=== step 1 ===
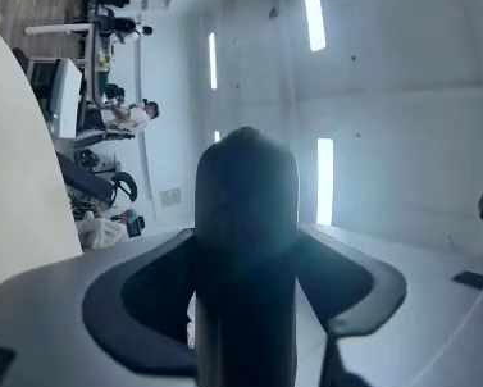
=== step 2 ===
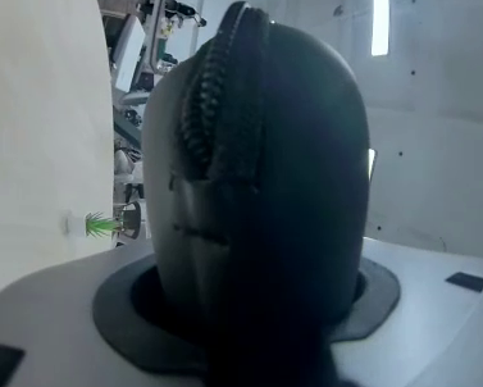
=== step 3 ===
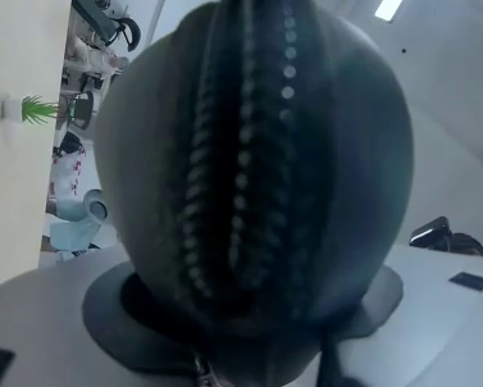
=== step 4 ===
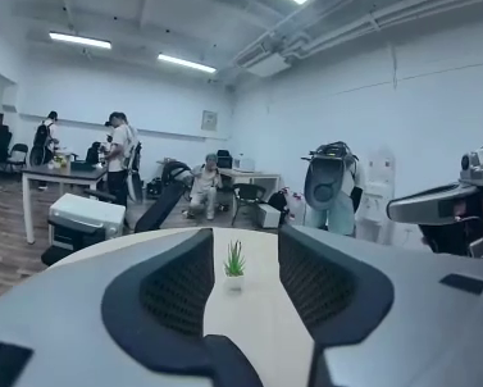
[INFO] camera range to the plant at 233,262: 1.8 ft
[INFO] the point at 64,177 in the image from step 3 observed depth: 6.9 ft
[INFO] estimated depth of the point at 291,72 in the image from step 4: 10.6 ft
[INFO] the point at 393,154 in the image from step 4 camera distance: 6.5 ft
